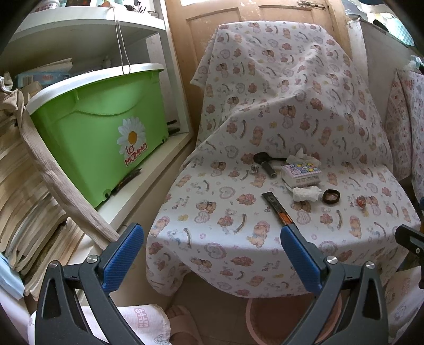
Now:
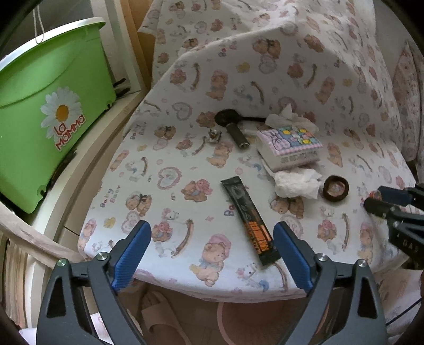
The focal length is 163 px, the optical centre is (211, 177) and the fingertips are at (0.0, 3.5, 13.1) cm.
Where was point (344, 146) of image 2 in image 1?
[339, 173]
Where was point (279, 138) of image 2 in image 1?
[294, 169]
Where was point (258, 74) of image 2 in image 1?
[282, 129]
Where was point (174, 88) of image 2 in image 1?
[229, 136]
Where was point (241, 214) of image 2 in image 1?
[274, 209]
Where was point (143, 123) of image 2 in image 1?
[201, 157]
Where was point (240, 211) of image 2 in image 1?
[274, 208]
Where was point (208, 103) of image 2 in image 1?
[249, 147]
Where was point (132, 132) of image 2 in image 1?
[193, 163]
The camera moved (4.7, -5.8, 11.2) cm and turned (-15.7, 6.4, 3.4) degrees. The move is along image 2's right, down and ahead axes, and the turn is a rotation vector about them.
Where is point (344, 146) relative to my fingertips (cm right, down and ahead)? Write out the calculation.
Same point in image 1: (339, 173)
Lens distortion: too large to triangulate
Depth ≈ 19.2 cm
Right of the camera ≈ 21.2 cm
Down from the camera ≈ -4.9 cm
From the fingertips = (right, down, depth) - fingertips = (21.2, -4.9, 19.2) - (0.0, 3.5, 13.1) = (21.2, -8.4, 6.1) cm
Is that point where the fingertips would close? no
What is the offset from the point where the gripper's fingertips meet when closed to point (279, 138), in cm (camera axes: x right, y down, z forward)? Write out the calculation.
Same point in image 1: (294, 169)
Lens distortion: too large to triangulate
Depth ≈ 17.0 cm
Right of the camera ≈ 7.7 cm
Down from the camera ≈ -4.3 cm
From the fingertips = (right, down, depth) - fingertips = (7.7, -4.3, 17.0) - (0.0, 3.5, 13.1) = (7.7, -7.8, 3.9) cm
Is that point where the fingertips would close? no
